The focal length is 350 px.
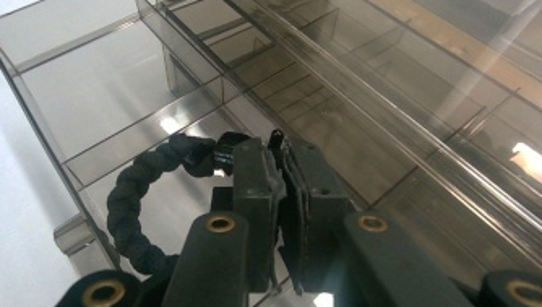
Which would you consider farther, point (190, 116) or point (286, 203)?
point (190, 116)

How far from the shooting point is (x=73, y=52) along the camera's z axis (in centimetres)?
25.4

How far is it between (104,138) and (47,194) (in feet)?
0.152

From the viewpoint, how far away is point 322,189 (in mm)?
79

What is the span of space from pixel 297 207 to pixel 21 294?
162mm

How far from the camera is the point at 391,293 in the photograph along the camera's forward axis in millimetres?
53

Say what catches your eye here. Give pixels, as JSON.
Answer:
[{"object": "black braided ring", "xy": [135, 197]}]

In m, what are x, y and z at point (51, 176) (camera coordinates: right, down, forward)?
(-0.130, 0.014, 0.198)

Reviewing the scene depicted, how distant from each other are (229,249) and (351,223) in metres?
0.025

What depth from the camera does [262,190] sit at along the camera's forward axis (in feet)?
0.264

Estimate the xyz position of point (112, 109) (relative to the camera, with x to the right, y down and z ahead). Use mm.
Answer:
(-107, -29, 229)

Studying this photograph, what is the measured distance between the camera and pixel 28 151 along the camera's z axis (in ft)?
0.673

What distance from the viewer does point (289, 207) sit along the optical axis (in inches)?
3.32

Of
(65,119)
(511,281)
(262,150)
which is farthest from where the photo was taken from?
(65,119)

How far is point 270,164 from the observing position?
0.305 ft

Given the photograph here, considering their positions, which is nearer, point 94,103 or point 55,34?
point 55,34

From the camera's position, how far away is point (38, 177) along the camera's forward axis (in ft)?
0.645
